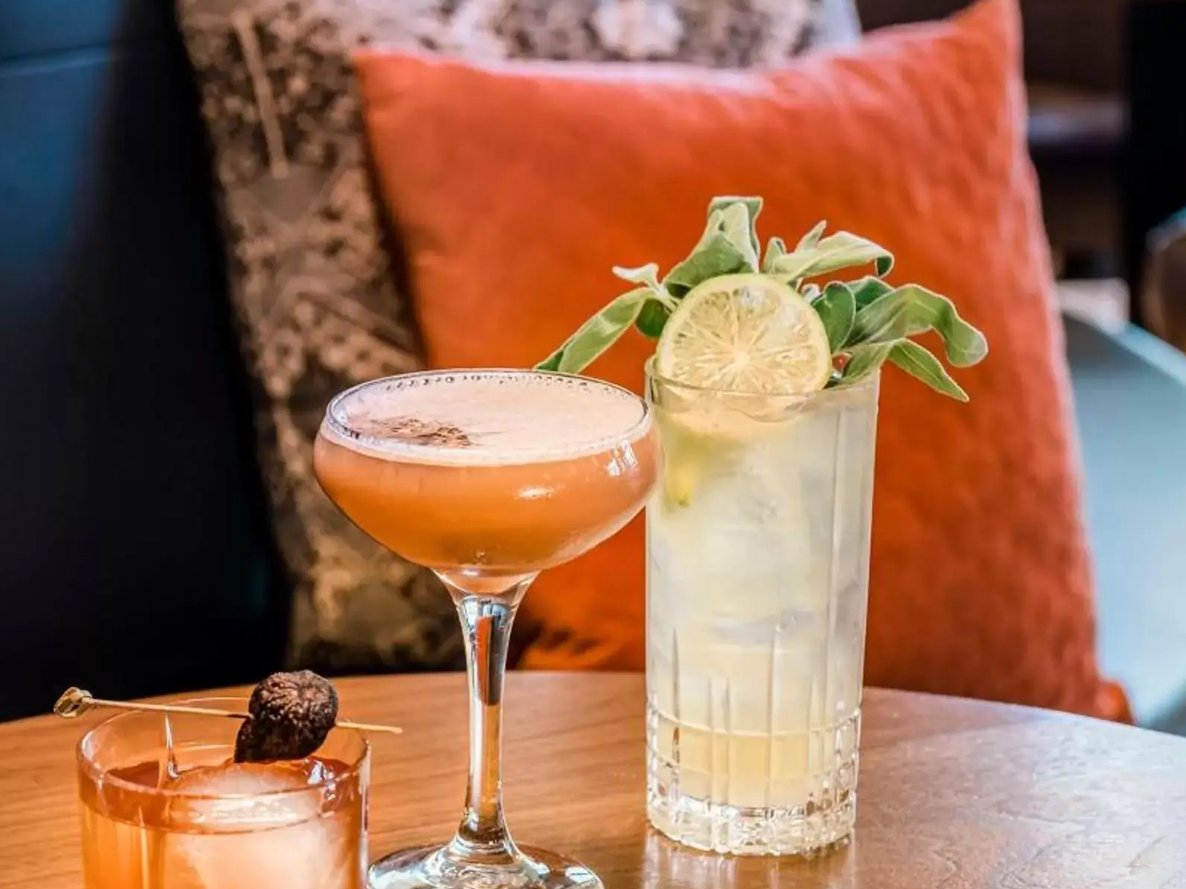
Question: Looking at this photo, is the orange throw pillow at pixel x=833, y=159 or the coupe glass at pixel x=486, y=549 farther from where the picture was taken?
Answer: Comparing the orange throw pillow at pixel x=833, y=159 with the coupe glass at pixel x=486, y=549, the object at greater depth is the orange throw pillow.

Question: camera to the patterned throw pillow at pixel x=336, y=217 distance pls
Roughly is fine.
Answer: The depth of the patterned throw pillow at pixel x=336, y=217 is 1.6 m.

